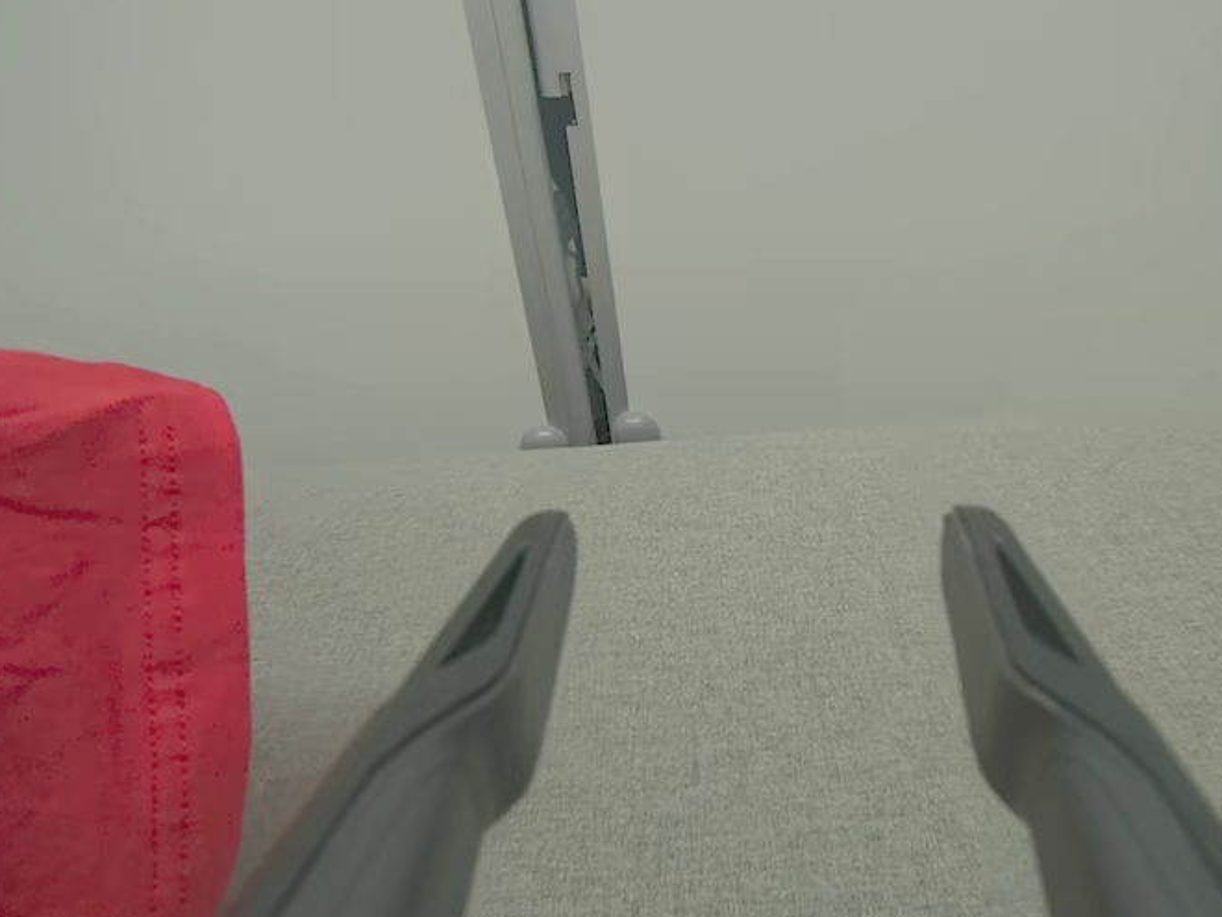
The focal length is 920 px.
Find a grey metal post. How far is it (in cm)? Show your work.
Position in the image: (526, 87)
Edge pixels: (481, 86), (585, 69)
Size in pixels = sqrt((585 - 481)**2 + (86 - 69)**2) = 105 px
Real size ~ 7.3 cm
Distance from the camera = focal length * real size / size in pixels = 920 * 7.3 / 105 = 64.0 cm
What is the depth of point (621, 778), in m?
0.243
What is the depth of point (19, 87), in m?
0.615
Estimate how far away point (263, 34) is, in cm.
60.9
